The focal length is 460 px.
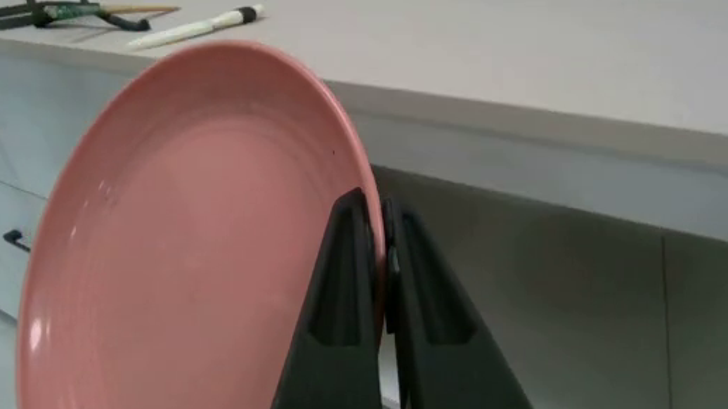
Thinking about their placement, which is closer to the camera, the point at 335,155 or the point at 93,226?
the point at 335,155

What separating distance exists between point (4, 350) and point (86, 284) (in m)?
1.186

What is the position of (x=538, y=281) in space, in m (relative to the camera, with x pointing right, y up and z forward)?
(0.243, -0.109, 0.645)

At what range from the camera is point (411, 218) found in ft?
0.351

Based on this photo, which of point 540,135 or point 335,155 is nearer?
point 335,155

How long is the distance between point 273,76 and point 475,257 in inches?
23.68

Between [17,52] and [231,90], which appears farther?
[17,52]

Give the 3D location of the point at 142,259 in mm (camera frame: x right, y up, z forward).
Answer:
(-85, -21, 171)

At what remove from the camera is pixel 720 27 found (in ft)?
1.453

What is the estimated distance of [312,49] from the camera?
399 millimetres

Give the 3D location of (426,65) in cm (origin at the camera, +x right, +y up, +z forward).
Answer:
(4.7, 10.5, 35.2)

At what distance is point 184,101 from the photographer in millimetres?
164

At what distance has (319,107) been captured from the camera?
130 millimetres

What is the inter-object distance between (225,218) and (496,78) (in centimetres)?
23.9

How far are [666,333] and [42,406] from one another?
61.7cm

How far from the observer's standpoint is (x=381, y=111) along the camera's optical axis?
0.327 m

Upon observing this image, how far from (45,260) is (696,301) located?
597 millimetres

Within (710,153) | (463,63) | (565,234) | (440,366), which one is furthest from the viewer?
(565,234)

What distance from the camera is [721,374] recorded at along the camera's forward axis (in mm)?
401

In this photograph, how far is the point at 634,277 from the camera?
636mm

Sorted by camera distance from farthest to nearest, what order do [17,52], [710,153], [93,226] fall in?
[17,52], [710,153], [93,226]

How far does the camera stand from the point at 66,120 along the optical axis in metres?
0.535

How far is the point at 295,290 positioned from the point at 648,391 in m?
0.509
